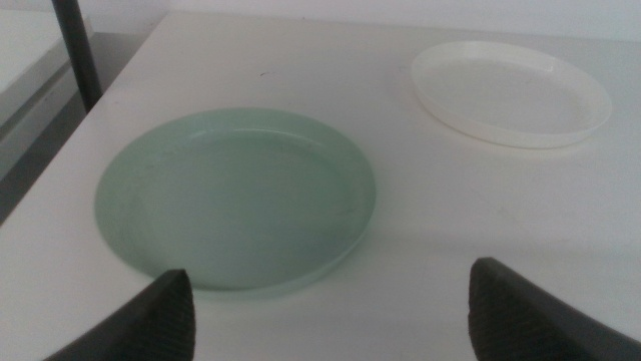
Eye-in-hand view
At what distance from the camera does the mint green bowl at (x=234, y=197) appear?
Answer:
323 mm from the camera.
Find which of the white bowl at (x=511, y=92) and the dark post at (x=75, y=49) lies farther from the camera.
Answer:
The white bowl is farther.
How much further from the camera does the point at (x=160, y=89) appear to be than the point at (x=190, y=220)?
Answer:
136 mm behind.
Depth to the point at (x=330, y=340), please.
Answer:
Its depth is about 241 mm.
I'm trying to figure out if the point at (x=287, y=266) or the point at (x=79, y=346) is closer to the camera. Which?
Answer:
Closer: the point at (x=79, y=346)
